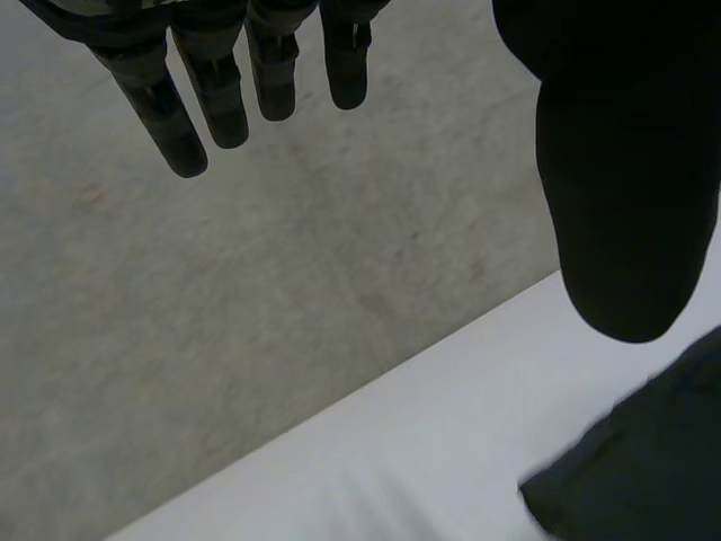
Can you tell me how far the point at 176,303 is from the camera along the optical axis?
0.600 meters

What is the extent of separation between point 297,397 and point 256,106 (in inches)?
16.64

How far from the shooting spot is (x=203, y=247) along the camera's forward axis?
0.610m

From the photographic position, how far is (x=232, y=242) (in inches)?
24.43

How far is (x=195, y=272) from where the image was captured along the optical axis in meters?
0.607

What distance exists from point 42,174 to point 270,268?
310 mm

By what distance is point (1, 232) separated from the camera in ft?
1.785

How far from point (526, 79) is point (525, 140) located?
105mm

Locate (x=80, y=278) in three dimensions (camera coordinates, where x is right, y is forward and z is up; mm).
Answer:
(-364, 568, -6)

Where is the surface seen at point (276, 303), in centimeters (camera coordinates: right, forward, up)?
(-12.2, 63.8, -4.2)

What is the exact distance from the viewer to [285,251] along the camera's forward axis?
0.641 m

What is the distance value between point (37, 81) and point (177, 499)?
1.872ft

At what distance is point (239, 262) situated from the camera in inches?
24.55

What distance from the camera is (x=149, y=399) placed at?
23.27 inches

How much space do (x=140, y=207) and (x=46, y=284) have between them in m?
0.149

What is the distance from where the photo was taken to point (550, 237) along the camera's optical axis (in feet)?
2.522

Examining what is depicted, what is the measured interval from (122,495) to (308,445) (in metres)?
0.261

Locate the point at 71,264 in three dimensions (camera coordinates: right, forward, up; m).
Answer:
(-0.374, 0.565, 0.013)
